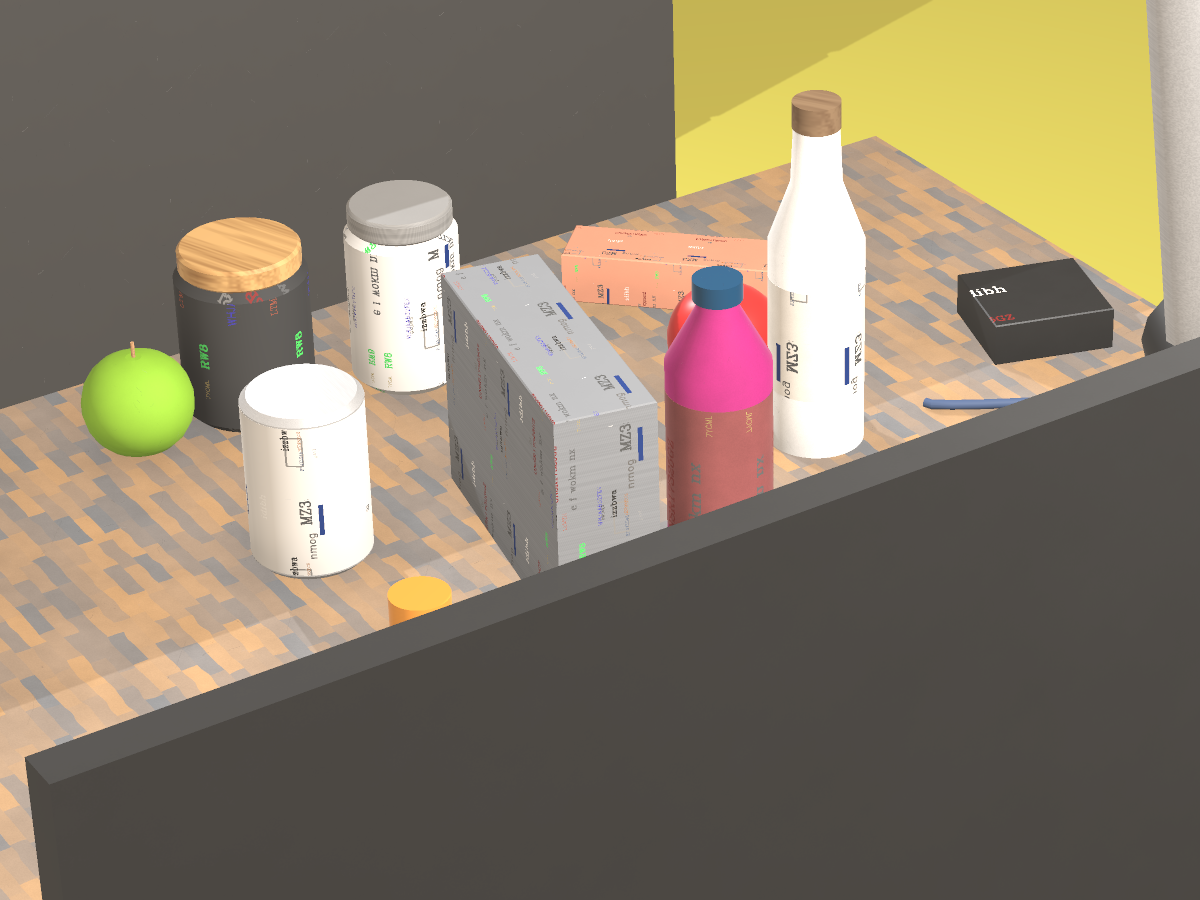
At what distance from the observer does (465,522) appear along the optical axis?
236.0 cm

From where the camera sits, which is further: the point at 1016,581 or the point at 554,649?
the point at 1016,581

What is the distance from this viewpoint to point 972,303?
253.7 cm

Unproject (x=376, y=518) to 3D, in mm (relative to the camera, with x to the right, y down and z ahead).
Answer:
(-136, 42, 2367)

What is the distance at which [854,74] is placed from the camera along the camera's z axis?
174.75 inches

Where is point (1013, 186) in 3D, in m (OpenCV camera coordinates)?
(0.445, -0.284, 4.183)

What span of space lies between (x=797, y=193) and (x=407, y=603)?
0.360m

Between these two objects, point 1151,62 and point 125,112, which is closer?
point 1151,62

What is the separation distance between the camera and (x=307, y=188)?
114.54 inches

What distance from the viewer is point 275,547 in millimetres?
2299

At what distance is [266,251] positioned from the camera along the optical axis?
2.425 metres

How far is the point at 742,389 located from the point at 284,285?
33.4 cm

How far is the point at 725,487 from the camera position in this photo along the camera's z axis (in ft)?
7.484

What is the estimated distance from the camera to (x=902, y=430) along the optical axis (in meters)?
2.442

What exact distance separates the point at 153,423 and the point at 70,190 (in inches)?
17.39

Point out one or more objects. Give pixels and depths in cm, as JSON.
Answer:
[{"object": "box", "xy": [1035, 311], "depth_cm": 251.1}]

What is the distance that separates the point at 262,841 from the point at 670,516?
93.5cm
